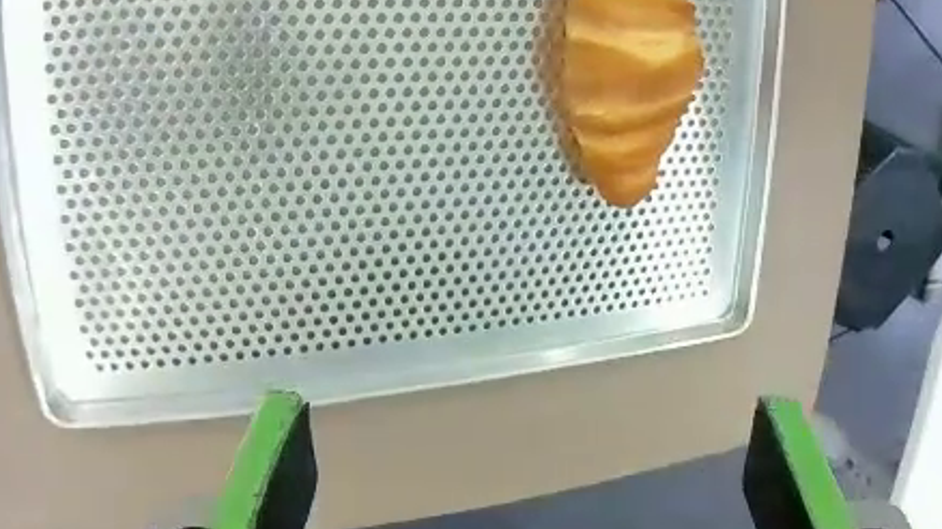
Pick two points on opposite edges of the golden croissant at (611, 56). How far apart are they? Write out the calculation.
Real size ≈ 6.6 cm
Edge pixels: (561, 53), (701, 62)
Apparent size = √((701 - 561)² + (62 - 53)²) = 140 px
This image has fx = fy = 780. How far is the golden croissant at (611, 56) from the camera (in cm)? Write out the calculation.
Distance = focal length · real size / apparent size = 780 · 6.6 / 140 = 36.8 cm
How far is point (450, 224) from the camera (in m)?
0.387
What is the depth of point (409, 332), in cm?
39.5
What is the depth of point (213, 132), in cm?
33.5
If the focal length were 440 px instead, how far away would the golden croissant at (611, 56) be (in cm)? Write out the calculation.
Distance = focal length · real size / apparent size = 440 · 6.6 / 140 = 20.7 cm
